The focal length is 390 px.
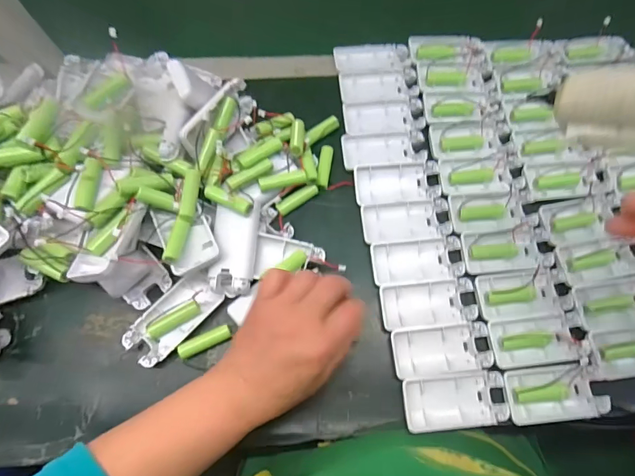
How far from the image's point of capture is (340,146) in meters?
0.451

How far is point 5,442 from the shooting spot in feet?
1.199

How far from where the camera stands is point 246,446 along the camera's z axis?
35.2 centimetres

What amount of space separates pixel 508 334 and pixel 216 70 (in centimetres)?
44.8

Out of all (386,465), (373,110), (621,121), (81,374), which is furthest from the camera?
(373,110)

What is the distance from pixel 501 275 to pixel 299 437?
256mm

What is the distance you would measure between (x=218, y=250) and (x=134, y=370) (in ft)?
0.452

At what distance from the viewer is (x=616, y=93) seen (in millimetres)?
219

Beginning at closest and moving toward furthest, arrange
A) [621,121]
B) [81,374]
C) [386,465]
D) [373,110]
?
[621,121], [386,465], [81,374], [373,110]

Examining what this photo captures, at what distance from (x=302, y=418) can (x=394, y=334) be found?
0.116 metres

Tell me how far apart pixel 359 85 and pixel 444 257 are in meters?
0.241

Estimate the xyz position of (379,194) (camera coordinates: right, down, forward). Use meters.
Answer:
(0.071, -0.050, 0.443)

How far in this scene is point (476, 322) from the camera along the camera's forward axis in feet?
1.240

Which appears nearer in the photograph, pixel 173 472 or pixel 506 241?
pixel 173 472

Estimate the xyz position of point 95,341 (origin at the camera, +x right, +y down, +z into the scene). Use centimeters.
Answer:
(-21.1, 9.9, 39.1)

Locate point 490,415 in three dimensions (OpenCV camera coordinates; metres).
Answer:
(0.160, 0.164, 0.352)

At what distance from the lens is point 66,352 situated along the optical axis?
39.1cm

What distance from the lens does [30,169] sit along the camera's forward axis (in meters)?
0.362

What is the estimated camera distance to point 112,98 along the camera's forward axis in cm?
39.7

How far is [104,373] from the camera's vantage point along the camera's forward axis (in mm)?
381

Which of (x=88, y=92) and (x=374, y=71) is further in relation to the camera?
(x=374, y=71)

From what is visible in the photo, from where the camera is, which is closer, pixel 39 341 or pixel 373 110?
pixel 39 341

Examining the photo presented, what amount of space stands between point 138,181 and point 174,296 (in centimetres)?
11.3
